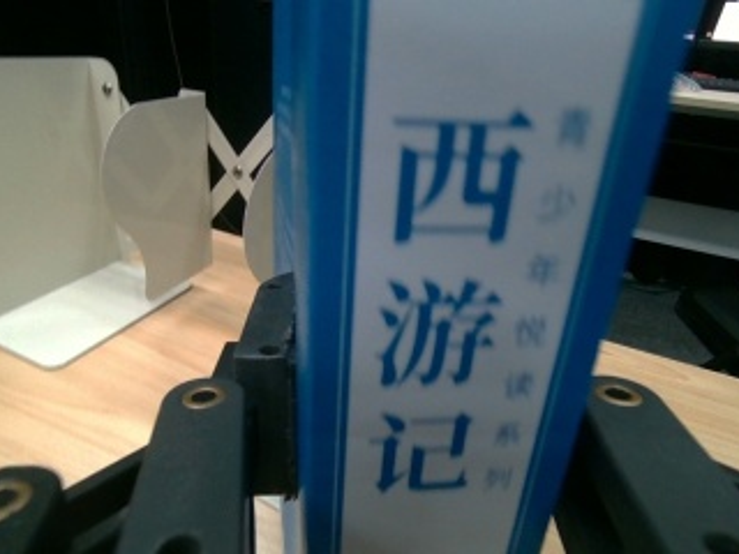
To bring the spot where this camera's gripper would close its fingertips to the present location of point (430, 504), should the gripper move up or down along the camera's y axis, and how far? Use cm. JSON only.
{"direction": "down", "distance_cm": 2.3}

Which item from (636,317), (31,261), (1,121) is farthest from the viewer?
(636,317)

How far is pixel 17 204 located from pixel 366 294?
1.264 feet

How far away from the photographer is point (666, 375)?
0.37 meters

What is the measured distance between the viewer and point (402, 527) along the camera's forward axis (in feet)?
0.22

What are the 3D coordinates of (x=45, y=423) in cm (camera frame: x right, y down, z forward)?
(-18.0, 8.2, 26.7)

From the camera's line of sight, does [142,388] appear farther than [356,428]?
Yes

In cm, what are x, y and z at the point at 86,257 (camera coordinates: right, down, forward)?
(-23.7, -1.6, 40.4)

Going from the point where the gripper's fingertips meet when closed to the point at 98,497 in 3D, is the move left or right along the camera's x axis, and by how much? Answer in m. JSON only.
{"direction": "left", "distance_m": 0.036}

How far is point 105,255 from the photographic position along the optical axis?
42.2cm

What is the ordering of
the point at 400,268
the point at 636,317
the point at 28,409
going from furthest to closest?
the point at 636,317 → the point at 28,409 → the point at 400,268

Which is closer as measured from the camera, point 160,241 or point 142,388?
point 142,388

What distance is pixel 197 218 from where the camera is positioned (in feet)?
1.23

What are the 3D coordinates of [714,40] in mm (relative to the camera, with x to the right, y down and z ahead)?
(1013, -697, 1536)

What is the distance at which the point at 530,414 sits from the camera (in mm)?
60

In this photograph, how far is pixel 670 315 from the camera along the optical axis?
1792mm

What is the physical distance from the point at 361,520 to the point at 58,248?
0.40 m

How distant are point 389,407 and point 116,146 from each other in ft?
0.95

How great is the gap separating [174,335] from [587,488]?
0.33 metres

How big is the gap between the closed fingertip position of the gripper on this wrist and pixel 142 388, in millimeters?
242

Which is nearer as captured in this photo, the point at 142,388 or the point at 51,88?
the point at 142,388

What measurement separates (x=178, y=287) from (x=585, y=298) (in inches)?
15.47

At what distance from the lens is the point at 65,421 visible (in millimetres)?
270

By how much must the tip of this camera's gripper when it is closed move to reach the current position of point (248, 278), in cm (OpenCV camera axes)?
(-10.8, -0.5, 32.2)

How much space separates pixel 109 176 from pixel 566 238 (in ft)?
0.98

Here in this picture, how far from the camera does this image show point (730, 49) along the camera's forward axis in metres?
1.53

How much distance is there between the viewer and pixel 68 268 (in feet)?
1.28
